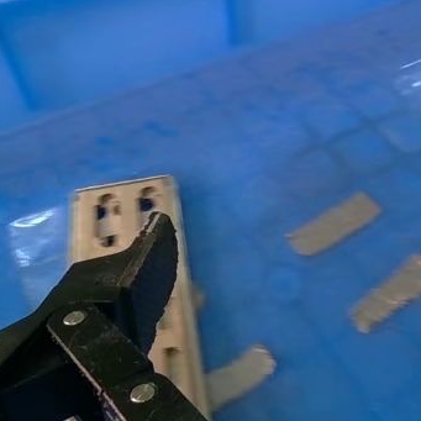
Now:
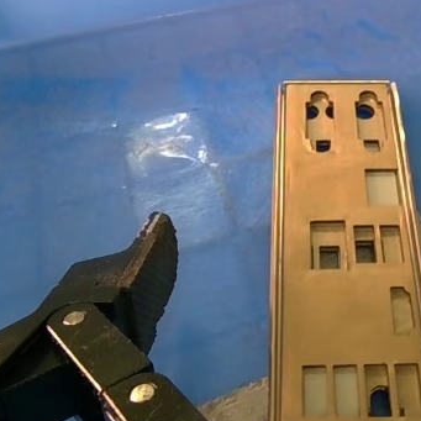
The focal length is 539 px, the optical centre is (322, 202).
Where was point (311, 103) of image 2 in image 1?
[101, 204]
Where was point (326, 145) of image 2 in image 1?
[112, 239]
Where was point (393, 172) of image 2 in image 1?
hidden
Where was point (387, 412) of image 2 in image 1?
out of view
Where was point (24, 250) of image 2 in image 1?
out of view
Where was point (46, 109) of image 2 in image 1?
out of view
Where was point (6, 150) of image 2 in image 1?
out of view
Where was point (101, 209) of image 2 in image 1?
out of view
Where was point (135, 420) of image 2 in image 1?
on the gripper
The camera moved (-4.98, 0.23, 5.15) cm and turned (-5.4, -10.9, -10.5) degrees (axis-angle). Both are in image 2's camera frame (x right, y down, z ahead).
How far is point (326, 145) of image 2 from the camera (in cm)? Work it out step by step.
In image 1: (112, 239)
Lens distortion: small
Without the rotation = (112, 239) rotated by (5.4, 10.9, 10.5) degrees = (224, 160)
Parallax in x = 224 - 326 = -102 px
Pixels from centre = 224 - 322 = -98 px
Depth = (focal length * move right - pixels from centre * move ahead) / parallax = (539 * (-4.98) - (-98) * 5.15) / (-102) = (-2684.22 - (-504.7)) / (-102) = -2179.52 / (-102) = 21.4 cm
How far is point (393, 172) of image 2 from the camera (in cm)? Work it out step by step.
In image 1: hidden, so can't triangulate
Depth by eye ~ 19.7 cm
